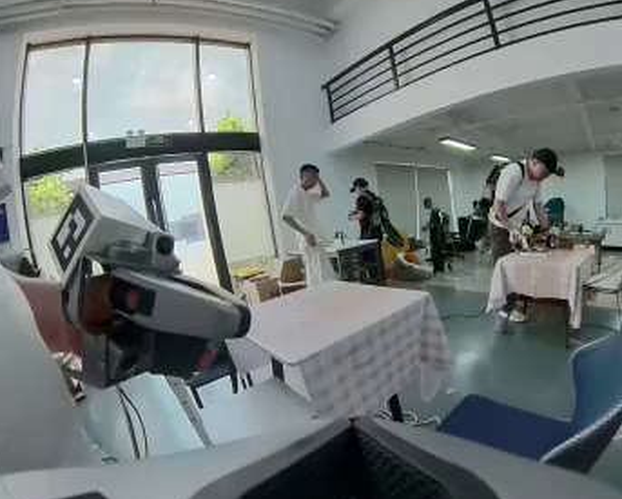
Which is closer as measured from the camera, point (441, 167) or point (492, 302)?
point (492, 302)

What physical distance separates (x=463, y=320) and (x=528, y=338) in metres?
0.718

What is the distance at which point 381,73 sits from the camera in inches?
151.85

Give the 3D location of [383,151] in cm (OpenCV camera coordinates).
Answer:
(157.3, -224.1, 593.3)

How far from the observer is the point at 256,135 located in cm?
472.8

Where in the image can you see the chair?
[593,394]

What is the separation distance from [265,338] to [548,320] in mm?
2548

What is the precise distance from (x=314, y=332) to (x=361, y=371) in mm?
214

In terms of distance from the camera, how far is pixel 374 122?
162.10 inches

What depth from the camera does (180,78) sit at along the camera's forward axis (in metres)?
4.014

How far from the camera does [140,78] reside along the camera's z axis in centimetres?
369.2

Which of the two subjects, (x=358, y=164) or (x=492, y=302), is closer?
(x=492, y=302)

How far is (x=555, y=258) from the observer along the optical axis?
5.159 feet

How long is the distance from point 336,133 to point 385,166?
1.649m

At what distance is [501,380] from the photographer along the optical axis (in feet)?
4.427

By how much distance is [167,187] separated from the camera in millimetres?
4069

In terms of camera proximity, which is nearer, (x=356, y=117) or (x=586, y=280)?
(x=586, y=280)

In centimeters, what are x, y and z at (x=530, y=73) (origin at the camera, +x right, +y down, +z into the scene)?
(212.3, -191.0, 204.7)
